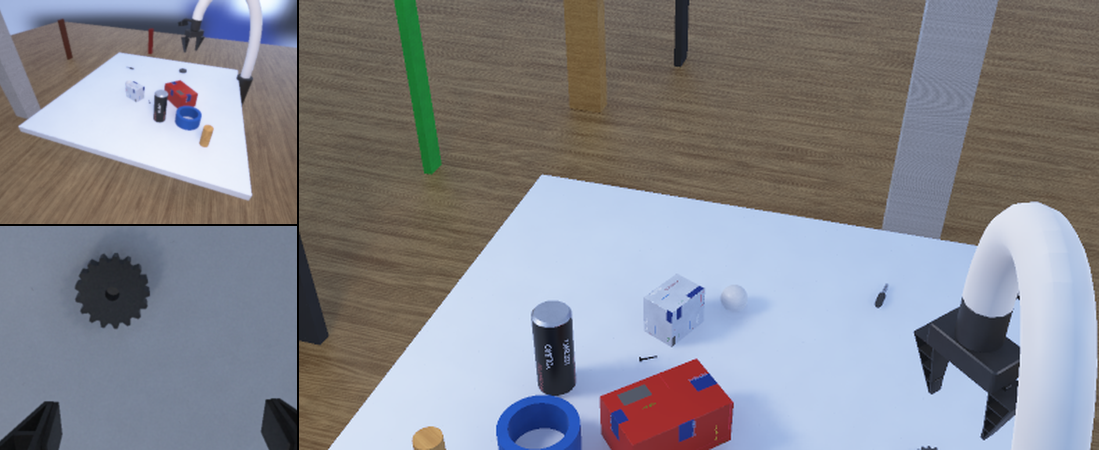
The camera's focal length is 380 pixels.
what is distance of the gear near (107, 302) to the camera -> approx. 25.1 cm
How far from the camera would you say the surface at (42, 299) is? -> approx. 26.3 cm
Tell me the distance between the camera and the surface at (73, 340). -> approx. 27.6 cm
i need the depth for the surface at (239, 415) -> approx. 30.7 cm
Where along the depth axis is the surface at (75, 232), counting from the camera? -> approx. 24.6 cm
